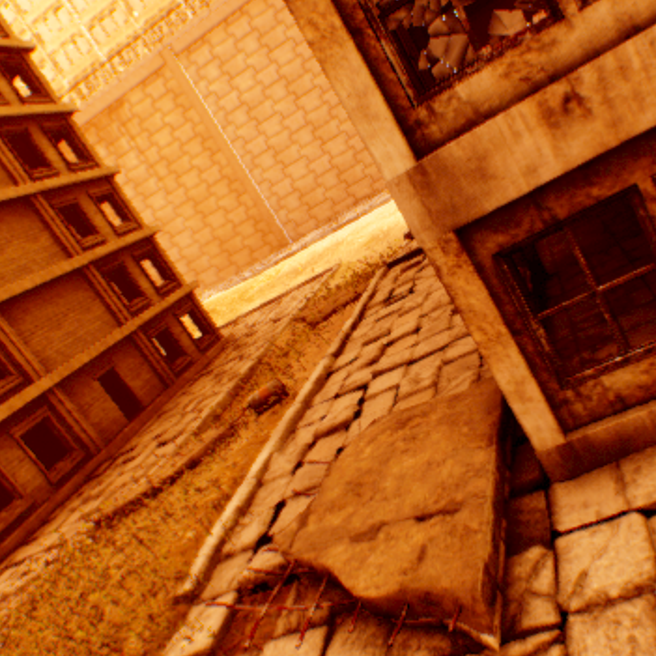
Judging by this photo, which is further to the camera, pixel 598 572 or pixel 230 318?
pixel 230 318

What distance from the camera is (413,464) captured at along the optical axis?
22.5ft

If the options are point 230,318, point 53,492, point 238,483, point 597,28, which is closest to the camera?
point 597,28

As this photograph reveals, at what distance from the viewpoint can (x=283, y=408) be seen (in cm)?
1395

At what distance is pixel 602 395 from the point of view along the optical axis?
557 centimetres

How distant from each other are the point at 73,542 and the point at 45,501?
20.9 feet

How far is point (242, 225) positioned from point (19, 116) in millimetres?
29957

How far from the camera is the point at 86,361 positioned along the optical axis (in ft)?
74.4

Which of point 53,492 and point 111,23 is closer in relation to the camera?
point 53,492

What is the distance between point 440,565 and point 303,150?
4894cm

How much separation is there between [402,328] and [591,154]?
9.09 meters

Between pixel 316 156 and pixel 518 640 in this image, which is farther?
pixel 316 156

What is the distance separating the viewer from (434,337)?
11.9 metres

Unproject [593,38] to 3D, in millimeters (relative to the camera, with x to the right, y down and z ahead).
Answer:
(2109, -2291, 4491)

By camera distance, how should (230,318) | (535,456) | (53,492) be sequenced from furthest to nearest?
(230,318)
(53,492)
(535,456)

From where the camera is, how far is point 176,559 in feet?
29.9

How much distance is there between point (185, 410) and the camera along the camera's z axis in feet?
71.7

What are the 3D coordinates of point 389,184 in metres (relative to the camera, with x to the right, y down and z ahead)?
(0.57, -1.27, 5.26)

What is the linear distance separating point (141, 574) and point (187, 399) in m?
14.5

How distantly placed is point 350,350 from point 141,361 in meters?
13.3

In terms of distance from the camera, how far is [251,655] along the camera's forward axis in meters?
6.60

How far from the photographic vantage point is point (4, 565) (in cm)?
1701

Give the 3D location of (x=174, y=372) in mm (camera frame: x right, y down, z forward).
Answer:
(-6330, 1917, 26639)
